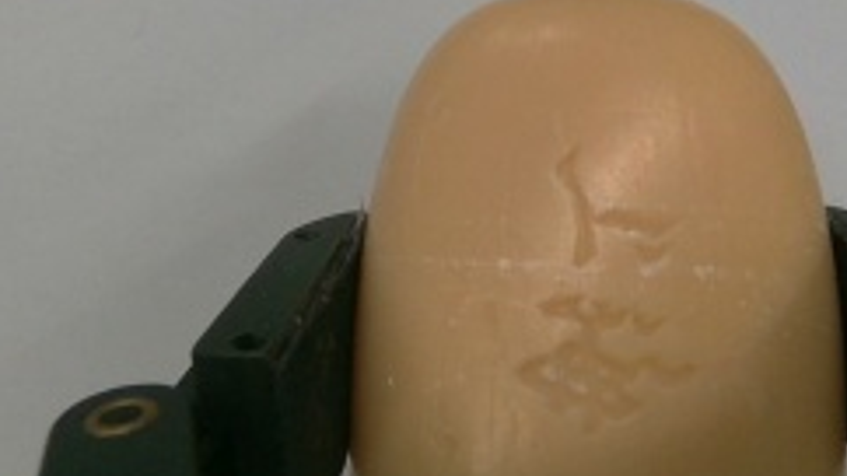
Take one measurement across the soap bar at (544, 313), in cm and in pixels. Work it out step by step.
Physical size: about 5.1 cm
Edges: (358, 313), (834, 313)
Size in the image = 834 - 358 = 476 px
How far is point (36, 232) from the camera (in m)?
0.155
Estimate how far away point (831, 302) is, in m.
0.083
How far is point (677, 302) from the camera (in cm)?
7.5
